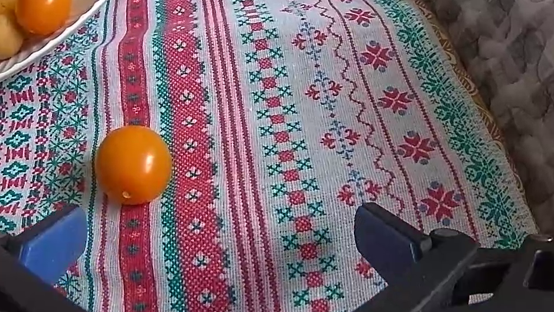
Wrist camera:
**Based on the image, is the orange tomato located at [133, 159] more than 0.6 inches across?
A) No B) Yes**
B)

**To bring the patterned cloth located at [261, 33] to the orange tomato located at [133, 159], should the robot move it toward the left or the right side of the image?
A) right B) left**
B)

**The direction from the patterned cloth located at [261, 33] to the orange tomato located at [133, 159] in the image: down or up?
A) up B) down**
B)

